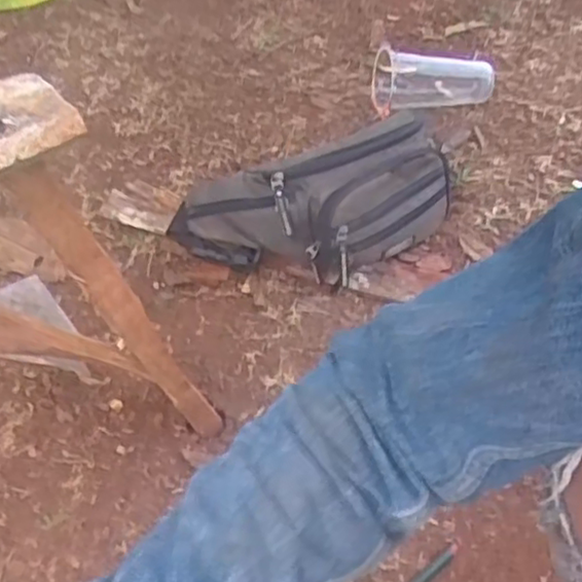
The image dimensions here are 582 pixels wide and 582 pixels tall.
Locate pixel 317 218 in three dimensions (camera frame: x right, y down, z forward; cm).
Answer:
(2.7, -7.4, 72.1)

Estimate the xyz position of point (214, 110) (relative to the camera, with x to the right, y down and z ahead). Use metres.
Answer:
(-0.108, -0.254, 0.995)

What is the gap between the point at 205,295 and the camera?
78.6cm

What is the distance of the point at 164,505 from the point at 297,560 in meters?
0.36

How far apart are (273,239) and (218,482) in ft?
1.45

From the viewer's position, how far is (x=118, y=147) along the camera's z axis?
3.142 feet

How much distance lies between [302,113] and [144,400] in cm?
47.9

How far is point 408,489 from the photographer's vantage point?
32.4 centimetres

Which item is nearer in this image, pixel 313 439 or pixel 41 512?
pixel 313 439

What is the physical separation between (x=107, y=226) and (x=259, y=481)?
59.3cm

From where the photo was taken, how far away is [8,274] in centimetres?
80.9

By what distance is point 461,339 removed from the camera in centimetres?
27.9

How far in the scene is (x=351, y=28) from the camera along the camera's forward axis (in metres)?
1.13

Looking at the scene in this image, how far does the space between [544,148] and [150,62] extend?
0.59m

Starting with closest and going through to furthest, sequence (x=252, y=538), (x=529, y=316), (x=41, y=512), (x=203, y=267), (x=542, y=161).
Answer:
(x=529, y=316) < (x=252, y=538) < (x=41, y=512) < (x=203, y=267) < (x=542, y=161)

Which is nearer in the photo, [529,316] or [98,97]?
[529,316]

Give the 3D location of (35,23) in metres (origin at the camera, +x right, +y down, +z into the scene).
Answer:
(-0.414, -0.434, 1.149)

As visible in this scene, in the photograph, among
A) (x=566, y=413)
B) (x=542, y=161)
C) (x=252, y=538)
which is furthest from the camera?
(x=542, y=161)

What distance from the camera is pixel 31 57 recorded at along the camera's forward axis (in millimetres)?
1089

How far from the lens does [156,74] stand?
106.1cm

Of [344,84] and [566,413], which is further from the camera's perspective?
[344,84]

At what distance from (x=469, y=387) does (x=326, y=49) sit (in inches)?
36.53

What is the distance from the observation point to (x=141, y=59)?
42.52 inches
